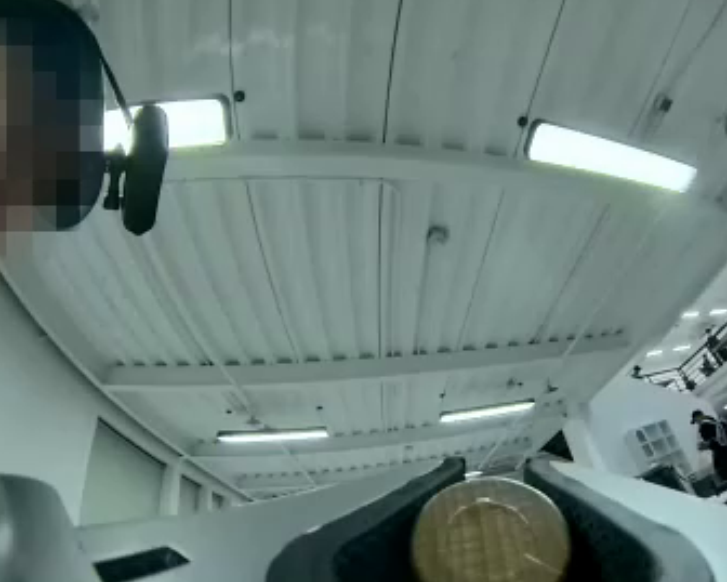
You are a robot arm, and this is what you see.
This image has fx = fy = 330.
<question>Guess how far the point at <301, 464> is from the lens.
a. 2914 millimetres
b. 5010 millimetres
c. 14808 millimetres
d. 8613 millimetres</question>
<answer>b.</answer>
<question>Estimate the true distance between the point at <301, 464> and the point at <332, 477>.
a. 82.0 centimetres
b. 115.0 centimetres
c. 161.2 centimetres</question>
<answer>a.</answer>
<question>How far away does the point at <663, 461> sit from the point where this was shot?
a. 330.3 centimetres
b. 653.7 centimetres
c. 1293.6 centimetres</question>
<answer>a.</answer>
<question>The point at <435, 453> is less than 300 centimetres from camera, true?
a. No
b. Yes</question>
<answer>a.</answer>
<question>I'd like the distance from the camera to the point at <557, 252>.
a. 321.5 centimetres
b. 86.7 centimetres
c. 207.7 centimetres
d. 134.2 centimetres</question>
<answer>c.</answer>
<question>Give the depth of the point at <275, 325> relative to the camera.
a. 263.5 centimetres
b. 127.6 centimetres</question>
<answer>a.</answer>
